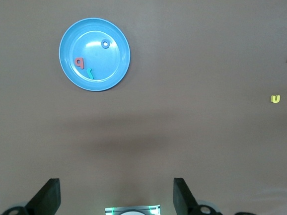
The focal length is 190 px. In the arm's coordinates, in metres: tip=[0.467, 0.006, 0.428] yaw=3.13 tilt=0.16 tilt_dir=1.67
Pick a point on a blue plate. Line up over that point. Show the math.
Blue plate: pixel (113, 62)
Spot straight below the gripper: (123, 94)
Gap right in the picture ≈ -0.026 m
Gap up in the picture ≈ 0.095 m
Picture right, in the arm's axes = (cos(yaw), sin(yaw)) = (cos(3.13), sin(3.13)) = (-1.000, 0.012)
Picture up, in the arm's axes = (-sin(yaw), cos(yaw)) = (-0.012, -1.000)
Move = gap right · picture right + gap up · picture up = -0.026 · (-1.000, 0.012) + 0.095 · (-0.012, -1.000) = (0.025, -0.095) m
Goal = tip + move = (0.467, 0.006) + (0.025, -0.095) = (0.492, -0.089) m
Distance to move = √(0.025² + (-0.095)²) = 0.098 m
Lined up before the move (within 0.02 m)? 0.098 ≥ 0.02, so no
